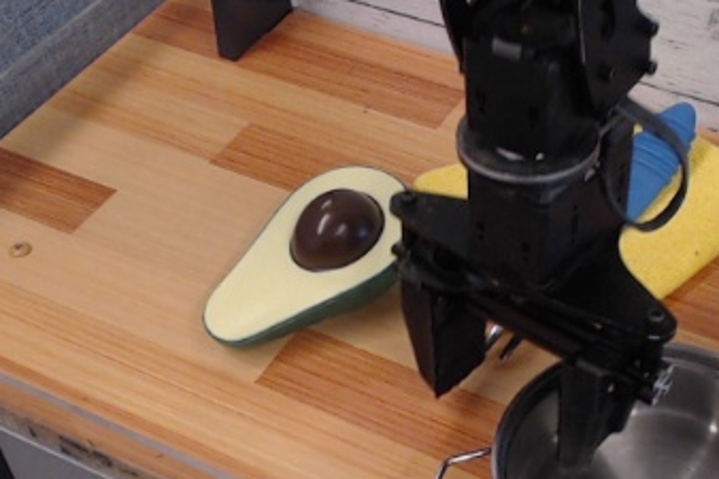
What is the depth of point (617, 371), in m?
0.37
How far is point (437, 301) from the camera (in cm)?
40.5
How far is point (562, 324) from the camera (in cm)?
38.8
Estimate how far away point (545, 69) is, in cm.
32.1
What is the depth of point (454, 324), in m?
0.42
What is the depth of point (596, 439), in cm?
38.7
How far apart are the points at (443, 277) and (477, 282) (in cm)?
1.1
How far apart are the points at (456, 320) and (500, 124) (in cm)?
9.7
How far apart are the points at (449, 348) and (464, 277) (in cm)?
3.1
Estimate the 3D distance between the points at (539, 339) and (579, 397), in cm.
2.4
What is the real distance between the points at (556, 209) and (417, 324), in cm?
8.0
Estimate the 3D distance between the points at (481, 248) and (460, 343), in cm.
6.2
